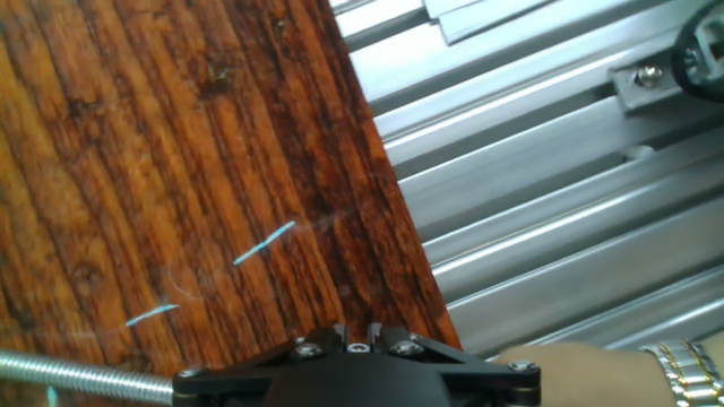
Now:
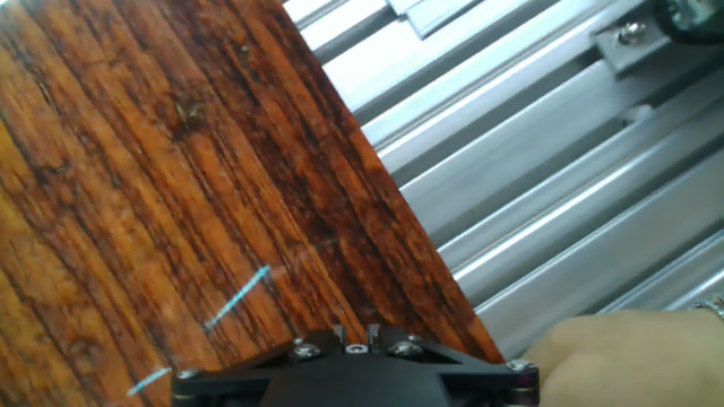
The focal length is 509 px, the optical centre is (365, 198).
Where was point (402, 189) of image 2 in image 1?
[400, 182]
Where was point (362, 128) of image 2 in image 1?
[374, 119]
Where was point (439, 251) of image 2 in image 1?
[423, 246]
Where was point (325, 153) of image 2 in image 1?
[336, 135]
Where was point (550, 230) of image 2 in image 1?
[532, 246]
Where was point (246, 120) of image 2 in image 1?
[269, 91]
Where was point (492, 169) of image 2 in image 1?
[489, 179]
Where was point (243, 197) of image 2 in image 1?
[253, 163]
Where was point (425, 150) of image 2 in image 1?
[430, 151]
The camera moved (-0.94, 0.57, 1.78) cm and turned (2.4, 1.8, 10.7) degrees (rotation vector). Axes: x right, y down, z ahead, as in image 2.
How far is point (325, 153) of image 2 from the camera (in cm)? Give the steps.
Match in image 1: (336, 135)
Lens distortion: small
Without the rotation = (336, 135) rotated by (-2.4, -1.8, -10.7) degrees = (311, 164)
Shift in x = 311 - 325 = -14 px
Pixels from centre = 311 - 365 = -54 px
Depth = (focal length × move right - pixels from centre × move ahead) / shift = (509 × (-0.94) - (-54) × 1.78) / (-14) = (-478.46 - (-96.12)) / (-14) = -382.34 / (-14) = 27.3 cm
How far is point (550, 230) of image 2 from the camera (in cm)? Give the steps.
Match in image 1: (532, 246)
Lens distortion: small
Without the rotation = (532, 246) rotated by (-2.4, -1.8, -10.7) degrees = (523, 237)
Shift in x = 523 - 550 = -27 px
Pixels from centre = 523 - 365 = 158 px
Depth = (focal length × move right - pixels from centre × move ahead) / shift = (509 × (-0.94) - 158 × 1.78) / (-27) = (-478.46 - 281.24) / (-27) = -759.7 / (-27) = 28.1 cm
